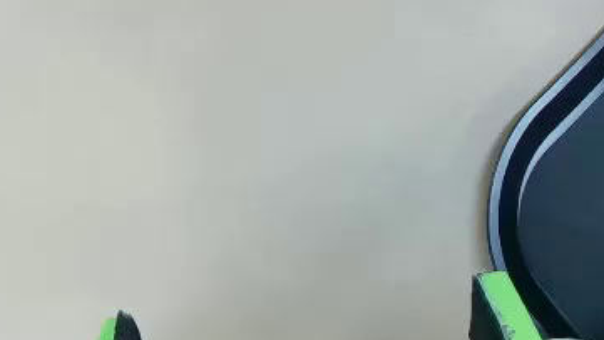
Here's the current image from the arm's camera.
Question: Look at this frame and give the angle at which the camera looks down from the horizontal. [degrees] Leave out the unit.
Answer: 82

